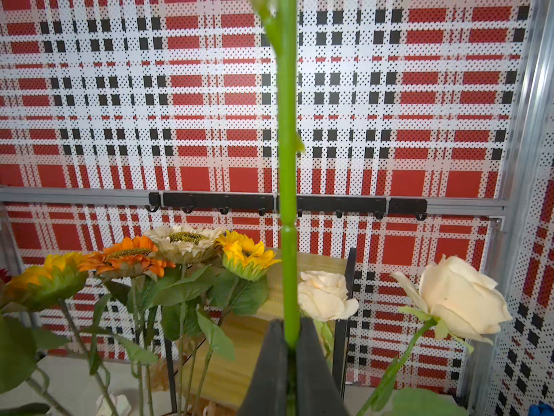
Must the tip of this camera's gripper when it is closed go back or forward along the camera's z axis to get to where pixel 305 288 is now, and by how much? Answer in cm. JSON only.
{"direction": "forward", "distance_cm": 18.0}

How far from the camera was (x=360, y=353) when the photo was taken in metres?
0.618

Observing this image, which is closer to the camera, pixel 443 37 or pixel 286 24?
pixel 286 24

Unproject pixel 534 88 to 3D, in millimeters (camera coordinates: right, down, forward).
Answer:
(476, -205, 400)

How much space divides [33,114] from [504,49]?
1010mm

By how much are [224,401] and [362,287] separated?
1.214 ft

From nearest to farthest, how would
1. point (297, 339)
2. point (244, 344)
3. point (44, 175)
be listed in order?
point (297, 339) → point (244, 344) → point (44, 175)

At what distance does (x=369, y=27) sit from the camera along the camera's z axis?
17.22 inches

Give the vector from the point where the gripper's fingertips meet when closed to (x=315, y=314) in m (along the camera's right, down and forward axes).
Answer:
(0.040, 0.066, 0.175)

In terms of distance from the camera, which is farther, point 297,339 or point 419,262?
point 419,262

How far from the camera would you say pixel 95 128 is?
553 mm

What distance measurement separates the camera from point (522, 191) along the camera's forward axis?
437mm

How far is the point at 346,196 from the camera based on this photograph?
1.618 ft

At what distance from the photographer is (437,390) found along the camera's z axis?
0.588 meters

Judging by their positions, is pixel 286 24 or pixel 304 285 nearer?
pixel 286 24

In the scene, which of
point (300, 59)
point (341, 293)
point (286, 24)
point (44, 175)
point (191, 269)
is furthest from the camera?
point (44, 175)

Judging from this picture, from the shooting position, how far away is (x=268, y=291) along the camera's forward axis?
1.129 ft

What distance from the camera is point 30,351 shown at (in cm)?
24.0

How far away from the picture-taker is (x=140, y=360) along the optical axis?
27.6 centimetres

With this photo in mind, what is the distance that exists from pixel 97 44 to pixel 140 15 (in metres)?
0.113

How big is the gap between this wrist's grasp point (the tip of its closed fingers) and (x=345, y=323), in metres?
0.214

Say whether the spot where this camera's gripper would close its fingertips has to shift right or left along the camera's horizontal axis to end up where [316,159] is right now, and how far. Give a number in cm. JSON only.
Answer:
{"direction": "right", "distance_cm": 8.3}

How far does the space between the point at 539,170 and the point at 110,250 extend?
2.398ft

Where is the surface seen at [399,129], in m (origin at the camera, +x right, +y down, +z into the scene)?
(0.256, -0.152, 0.471)

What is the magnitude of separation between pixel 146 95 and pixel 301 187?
38.8 centimetres

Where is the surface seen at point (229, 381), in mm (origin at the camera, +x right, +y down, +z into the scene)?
(-83, 286, 419)

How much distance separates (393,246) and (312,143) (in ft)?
0.964
